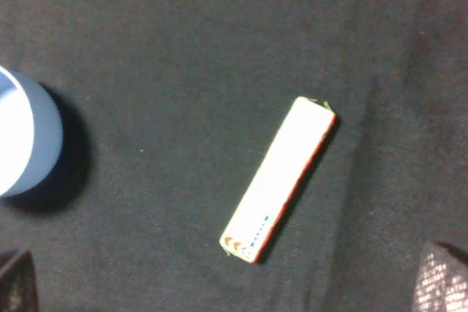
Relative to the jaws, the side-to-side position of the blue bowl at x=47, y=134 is 12 cm left.
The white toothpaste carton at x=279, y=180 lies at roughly 36 cm from the camera.
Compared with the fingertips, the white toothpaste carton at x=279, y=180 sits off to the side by 6 cm right.
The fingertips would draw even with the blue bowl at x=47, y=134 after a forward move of 28 cm.
